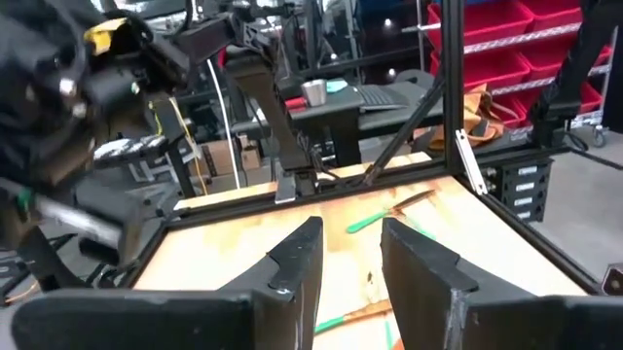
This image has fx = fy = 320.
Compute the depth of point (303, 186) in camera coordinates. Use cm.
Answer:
Roughly 77.6cm.
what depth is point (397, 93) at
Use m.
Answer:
Roughly 1.278m.
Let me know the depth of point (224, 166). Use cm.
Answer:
Roughly 351.7cm.
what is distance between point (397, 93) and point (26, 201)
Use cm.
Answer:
Roughly 126.6cm.
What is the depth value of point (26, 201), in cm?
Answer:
Roughly 16.9cm.
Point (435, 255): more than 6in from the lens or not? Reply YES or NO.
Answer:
NO.
